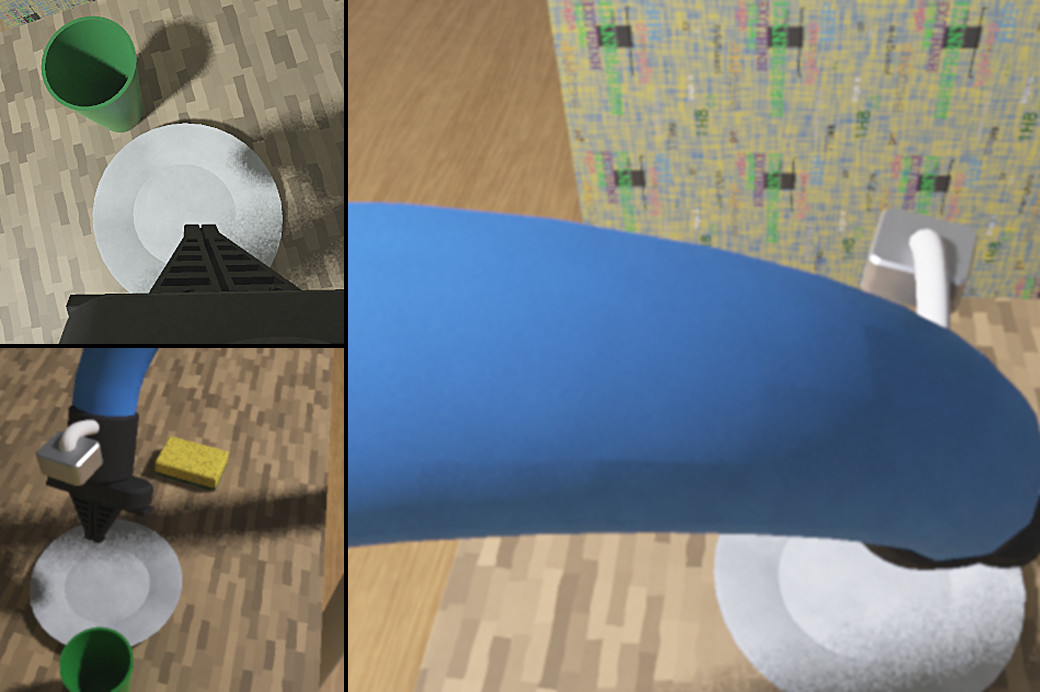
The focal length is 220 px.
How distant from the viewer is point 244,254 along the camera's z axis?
115 mm

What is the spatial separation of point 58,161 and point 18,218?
0.274 feet

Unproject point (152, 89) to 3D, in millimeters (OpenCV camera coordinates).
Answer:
(-24, -95, 256)

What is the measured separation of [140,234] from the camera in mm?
234

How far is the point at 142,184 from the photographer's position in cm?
23.9

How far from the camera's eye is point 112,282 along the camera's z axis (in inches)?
9.13

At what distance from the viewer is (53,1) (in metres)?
0.48

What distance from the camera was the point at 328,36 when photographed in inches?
10.17

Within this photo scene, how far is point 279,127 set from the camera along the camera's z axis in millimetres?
248

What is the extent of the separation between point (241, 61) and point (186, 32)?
73 mm

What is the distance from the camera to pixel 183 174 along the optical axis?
0.24 metres

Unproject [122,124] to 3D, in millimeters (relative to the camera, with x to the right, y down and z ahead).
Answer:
(-51, -47, 216)

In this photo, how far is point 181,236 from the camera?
9.15 inches

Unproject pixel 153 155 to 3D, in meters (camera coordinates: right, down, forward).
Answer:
(-0.021, -0.017, 0.237)

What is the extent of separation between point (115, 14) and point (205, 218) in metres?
0.27
